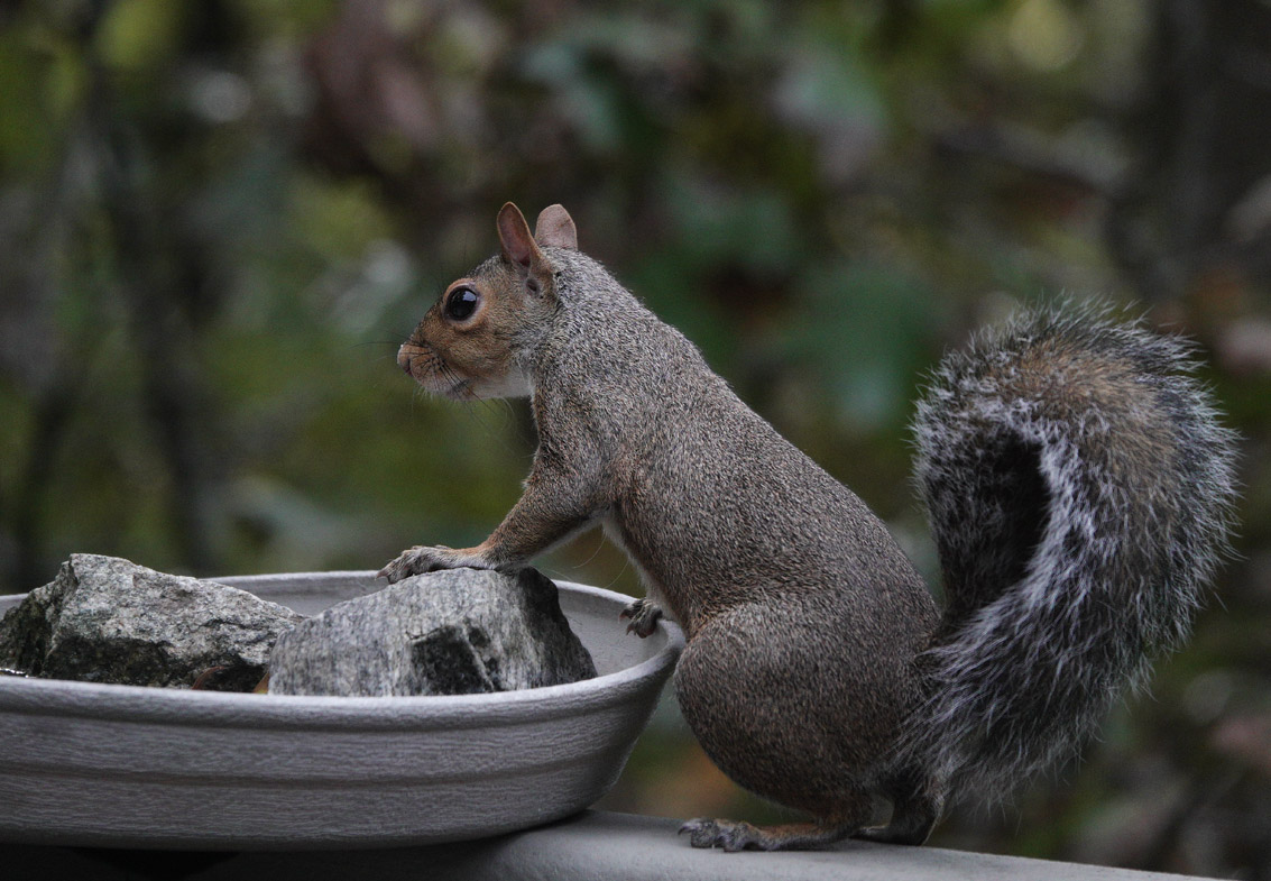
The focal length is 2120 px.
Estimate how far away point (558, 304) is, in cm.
84.0
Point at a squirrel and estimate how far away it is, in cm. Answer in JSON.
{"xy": [819, 572], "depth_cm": 74.2}
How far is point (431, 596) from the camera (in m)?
0.73
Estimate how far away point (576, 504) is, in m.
0.78
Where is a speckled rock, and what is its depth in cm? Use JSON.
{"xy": [435, 640], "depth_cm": 71.8}
